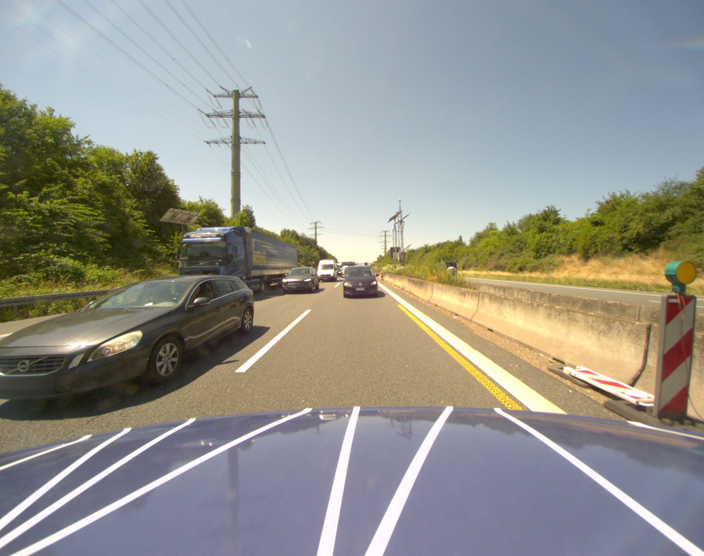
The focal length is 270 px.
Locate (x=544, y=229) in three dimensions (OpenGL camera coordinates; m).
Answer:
(29.25, 7.33, -40.83)

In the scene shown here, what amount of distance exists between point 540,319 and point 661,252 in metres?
32.0

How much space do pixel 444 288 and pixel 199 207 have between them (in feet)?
123

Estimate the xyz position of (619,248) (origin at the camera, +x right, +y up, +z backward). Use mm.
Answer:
(28416, 3165, -28414)

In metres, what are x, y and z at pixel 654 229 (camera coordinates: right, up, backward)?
(29.79, 4.79, -26.30)

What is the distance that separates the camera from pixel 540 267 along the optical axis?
36665 mm

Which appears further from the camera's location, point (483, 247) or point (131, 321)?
point (483, 247)

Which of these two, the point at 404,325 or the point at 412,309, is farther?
the point at 412,309

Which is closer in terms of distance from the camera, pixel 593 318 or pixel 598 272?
pixel 593 318

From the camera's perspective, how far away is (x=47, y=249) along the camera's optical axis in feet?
49.2

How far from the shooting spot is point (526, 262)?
131 feet

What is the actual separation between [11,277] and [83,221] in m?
5.48

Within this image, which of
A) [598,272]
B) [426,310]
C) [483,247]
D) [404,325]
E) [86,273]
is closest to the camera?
[404,325]

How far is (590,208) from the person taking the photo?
3530 cm

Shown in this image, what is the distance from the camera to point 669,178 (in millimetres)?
25546

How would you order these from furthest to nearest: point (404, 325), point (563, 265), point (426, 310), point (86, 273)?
point (563, 265), point (86, 273), point (426, 310), point (404, 325)

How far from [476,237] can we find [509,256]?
23014 mm

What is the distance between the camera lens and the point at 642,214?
26.3 metres

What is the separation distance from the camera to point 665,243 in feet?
80.6

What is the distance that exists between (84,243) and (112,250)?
13.5 ft

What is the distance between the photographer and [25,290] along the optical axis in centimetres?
1155

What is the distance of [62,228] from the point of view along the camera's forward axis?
53.4 feet

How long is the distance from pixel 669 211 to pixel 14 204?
48.5m
